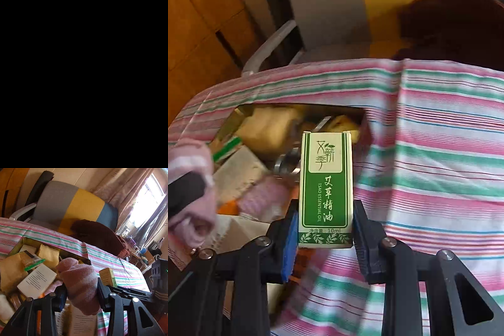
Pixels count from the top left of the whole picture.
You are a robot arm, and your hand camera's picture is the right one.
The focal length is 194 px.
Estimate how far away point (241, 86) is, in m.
0.519
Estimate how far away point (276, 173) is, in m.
0.244
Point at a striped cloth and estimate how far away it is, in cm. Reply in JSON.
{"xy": [467, 153], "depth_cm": 20.6}
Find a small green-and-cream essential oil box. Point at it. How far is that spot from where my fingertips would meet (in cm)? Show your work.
Where the fingertips would meet: pixel (326, 206), depth ≈ 12.9 cm
Small green-and-cream essential oil box: pixel (326, 188), depth ≈ 10.6 cm
Forward = object depth - fingertip depth = 10.6 - 12.9 = -2.3 cm
Right of the fingertips ≈ 0.0 cm
Down from the fingertips ≈ -1.7 cm
Distance = √(forward² + right² + down²) = √((-2.3)² + 0.0² + (-1.7)²) = 2.9 cm
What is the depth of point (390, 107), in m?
0.294
